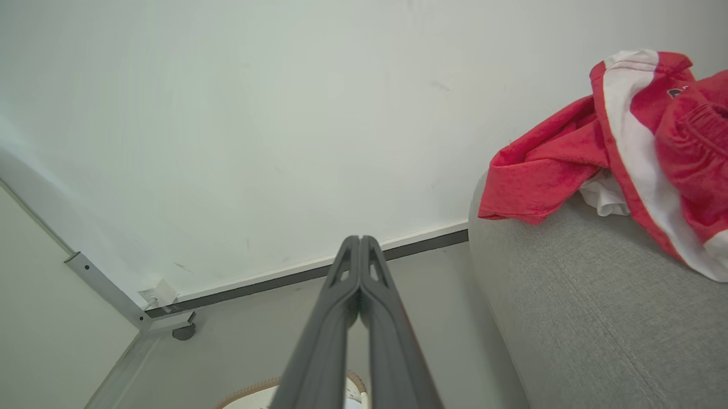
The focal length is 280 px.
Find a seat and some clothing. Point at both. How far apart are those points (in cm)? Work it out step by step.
Seat: at (597, 318), depth ≈ 21.0 cm
Clothing: at (613, 159), depth ≈ 21.2 cm
Gap in the image plane ≈ 12.6 cm
Depth gap = 21.2 - 21.0 = 0.2 cm
Straight-line distance = sqrt(gap in the image plane^2 + depth gap^2) = sqrt(12.6^2 + 0.2^2) = 12.6 cm
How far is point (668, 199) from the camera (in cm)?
19.2
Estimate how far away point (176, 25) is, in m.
0.538
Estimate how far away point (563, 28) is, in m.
0.514
